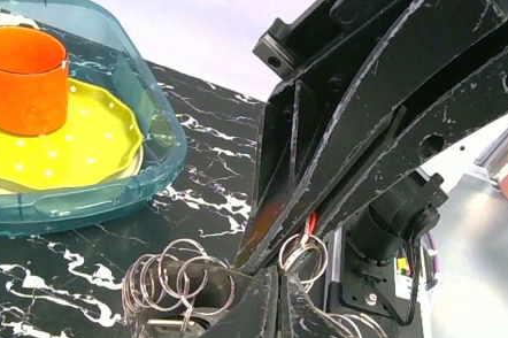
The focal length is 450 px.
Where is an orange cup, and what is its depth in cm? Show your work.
Pixel: (12, 89)
Opposite edges: (20, 27), (20, 135)
Apparent size = 135 - 27 = 108 px
True size: about 11.5 cm
Depth = focal length * true size / apparent size = 450 * 11.5 / 108 = 47.9 cm
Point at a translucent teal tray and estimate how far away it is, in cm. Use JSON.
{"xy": [106, 60], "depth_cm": 65.9}
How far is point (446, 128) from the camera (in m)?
0.147
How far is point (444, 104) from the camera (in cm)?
14.2
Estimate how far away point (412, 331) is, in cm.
52.3
